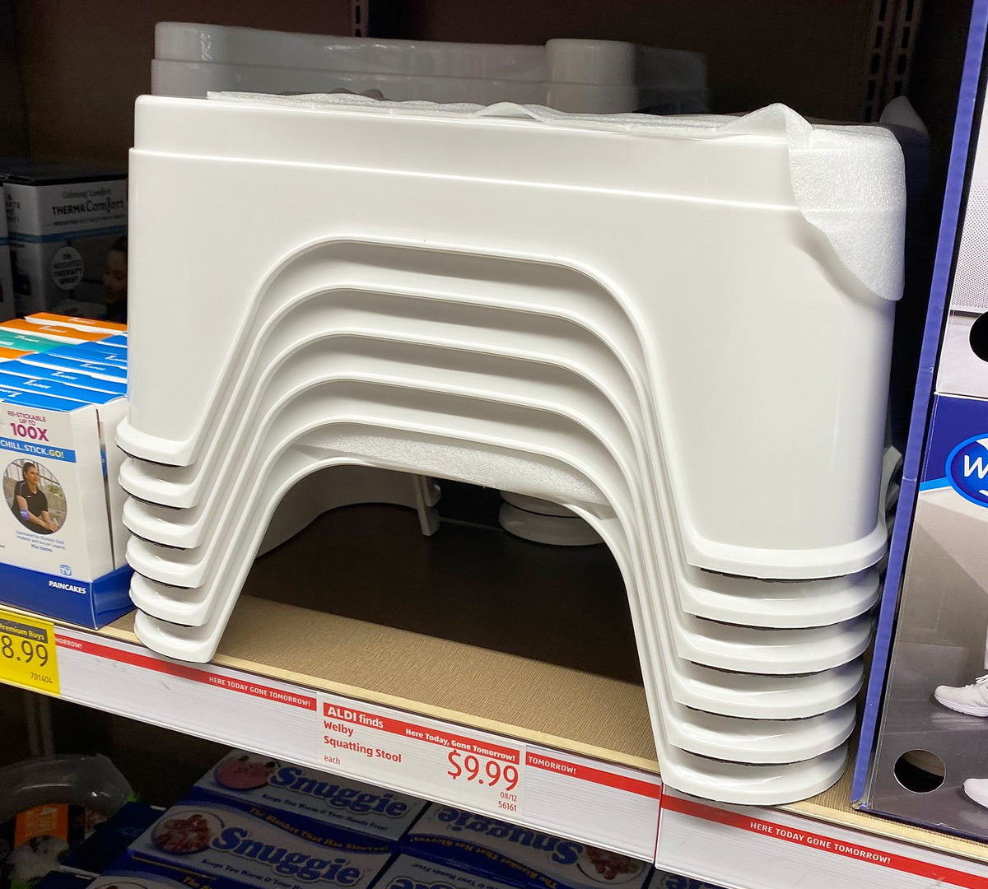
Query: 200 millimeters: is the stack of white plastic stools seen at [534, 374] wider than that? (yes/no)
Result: yes
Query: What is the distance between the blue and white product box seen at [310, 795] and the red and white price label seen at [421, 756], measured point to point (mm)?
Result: Looks like 408 millimeters.
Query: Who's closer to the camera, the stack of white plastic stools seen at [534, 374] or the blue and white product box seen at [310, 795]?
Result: The stack of white plastic stools, I think.
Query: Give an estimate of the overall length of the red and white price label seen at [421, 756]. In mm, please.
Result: It comes to about 119 millimeters.
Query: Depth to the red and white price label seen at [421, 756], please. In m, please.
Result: Close to 0.865 meters.
